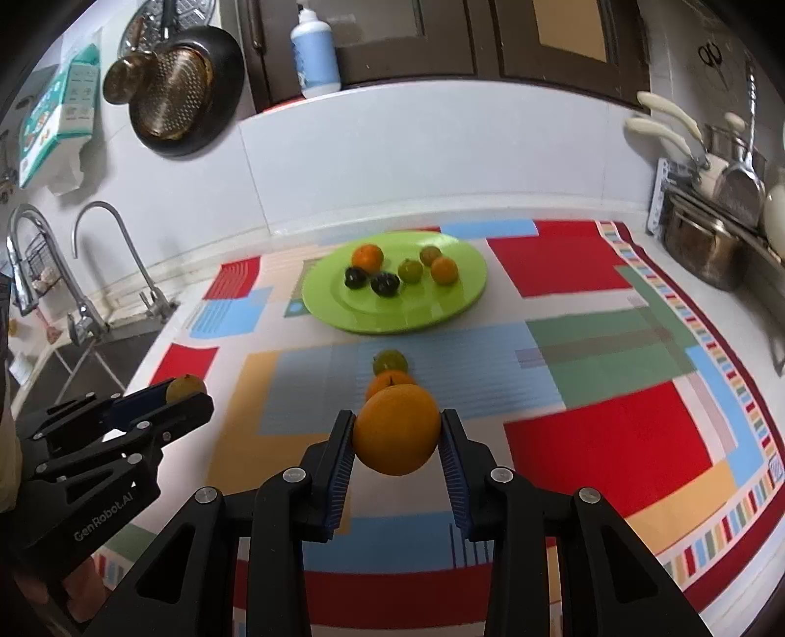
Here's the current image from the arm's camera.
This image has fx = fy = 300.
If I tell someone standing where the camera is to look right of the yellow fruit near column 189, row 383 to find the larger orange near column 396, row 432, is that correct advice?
Yes
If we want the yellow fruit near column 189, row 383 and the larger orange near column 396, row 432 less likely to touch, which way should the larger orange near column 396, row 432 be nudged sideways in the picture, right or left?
Right
